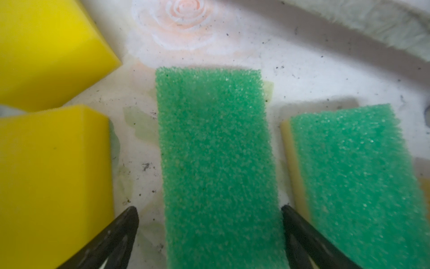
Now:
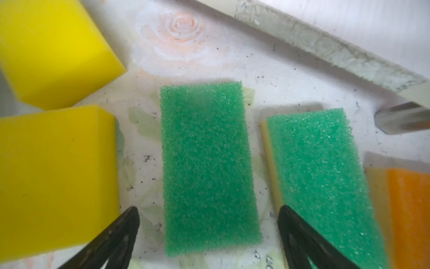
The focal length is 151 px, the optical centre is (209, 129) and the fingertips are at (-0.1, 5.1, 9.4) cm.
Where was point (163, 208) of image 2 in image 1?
[164, 226]
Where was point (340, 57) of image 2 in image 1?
[403, 34]
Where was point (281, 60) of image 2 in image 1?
[304, 46]
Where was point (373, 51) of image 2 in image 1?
out of view
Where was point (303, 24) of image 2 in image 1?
out of view
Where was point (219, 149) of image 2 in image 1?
[237, 156]
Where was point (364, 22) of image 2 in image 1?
out of view
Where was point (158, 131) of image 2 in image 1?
[157, 134]
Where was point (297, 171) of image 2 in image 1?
[331, 185]
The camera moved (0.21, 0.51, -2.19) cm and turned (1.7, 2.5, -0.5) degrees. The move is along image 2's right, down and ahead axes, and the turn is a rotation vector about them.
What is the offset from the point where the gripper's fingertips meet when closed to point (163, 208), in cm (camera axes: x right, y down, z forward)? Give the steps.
Match in image 1: (164, 226)
Lens distortion: small
Corrected for the turn = (164, 226) rotated by (-1.7, -2.5, 0.5) degrees = (155, 233)
Disparity in y = 233 − 208 = 25 px
Pixels from centre = 233 − 129 = 104 px
Depth = (focal length × move down − pixels from centre × move ahead) / disparity = (151 × 0.51 − 104 × (-2.19)) / 25 = (77.01 − (-227.76)) / 25 = 304.77 / 25 = 12.2 cm
Right of the camera ≈ -3.8 cm
Down from the camera ≈ 5.9 cm
From the fingertips = (right, down, depth) − fingertips = (-3.8, 5.9, 12.2) − (-0.1, 5.1, 9.4) = (-3.7, 0.8, 2.8) cm
Between the fingers? no
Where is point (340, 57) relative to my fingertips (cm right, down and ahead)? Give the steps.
Match in image 1: (403, 34)
Lens distortion: small
Corrected for the turn = (403, 34) rotated by (-1.7, -2.5, 0.5) degrees = (384, 46)
Disparity in x = 384 − 340 = 44 px
Pixels from centre = 384 − 209 = 175 px
Depth = (focal length × move right − pixels from centre × move ahead) / disparity = (151 × 0.21 − 175 × (-2.19)) / 44 = (31.71 − (-383.25)) / 44 = 414.96 / 44 = 9.4 cm
Right of the camera ≈ 8.2 cm
Down from the camera ≈ -4.2 cm
From the fingertips = (right, down, depth) − fingertips = (8.2, -4.2, 9.4) − (-0.1, 5.1, 9.4) = (8.3, -9.3, 0.0) cm
Between the fingers? no
